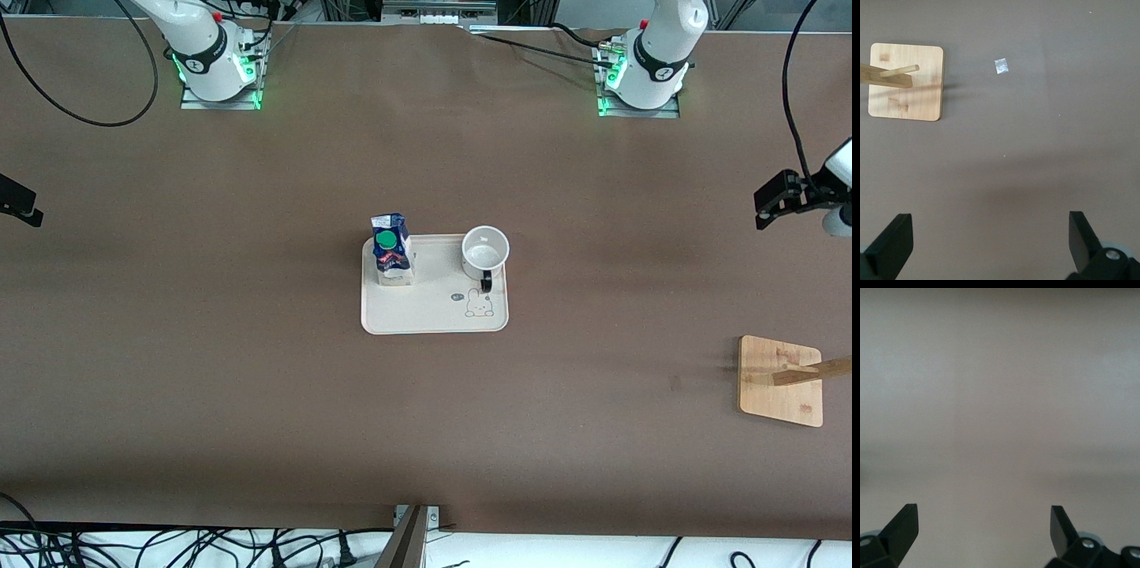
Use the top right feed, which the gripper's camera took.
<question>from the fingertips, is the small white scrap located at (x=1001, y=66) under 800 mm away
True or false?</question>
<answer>True.</answer>
